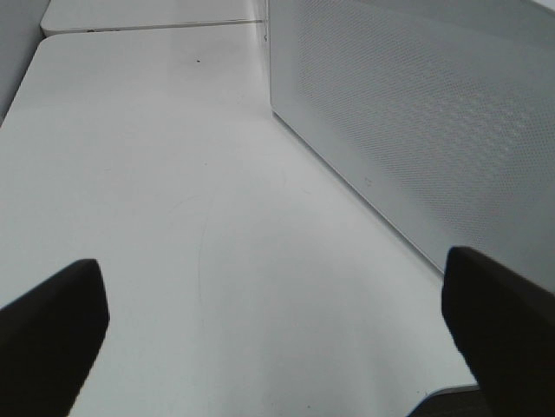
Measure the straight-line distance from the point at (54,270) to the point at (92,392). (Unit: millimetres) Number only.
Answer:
128
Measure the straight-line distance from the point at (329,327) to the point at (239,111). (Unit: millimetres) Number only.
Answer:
308
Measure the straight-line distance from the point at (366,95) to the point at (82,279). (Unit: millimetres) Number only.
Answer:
316
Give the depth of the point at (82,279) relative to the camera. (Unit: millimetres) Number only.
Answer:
110
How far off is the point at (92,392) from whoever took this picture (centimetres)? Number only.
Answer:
33.9
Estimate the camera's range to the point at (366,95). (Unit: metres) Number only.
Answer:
0.378
